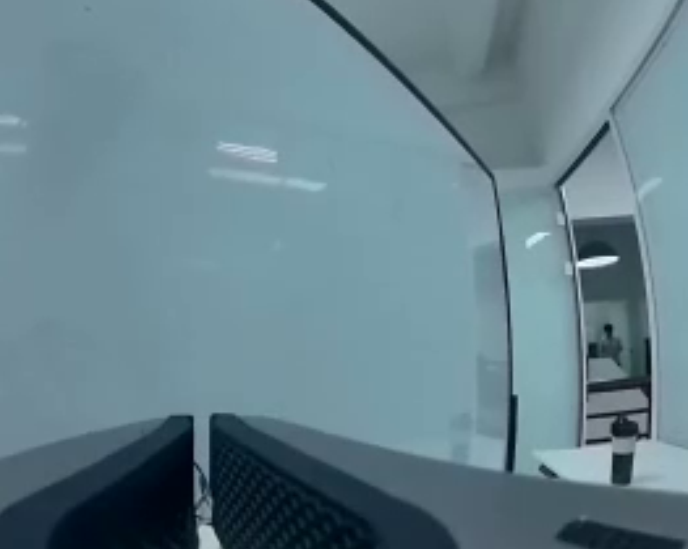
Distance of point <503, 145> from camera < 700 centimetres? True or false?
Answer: true
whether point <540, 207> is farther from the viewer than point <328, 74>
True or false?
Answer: true
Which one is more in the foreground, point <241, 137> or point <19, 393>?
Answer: point <19, 393>
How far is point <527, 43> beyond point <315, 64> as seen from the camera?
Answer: 241.5 centimetres
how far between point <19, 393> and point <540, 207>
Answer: 319.5 centimetres
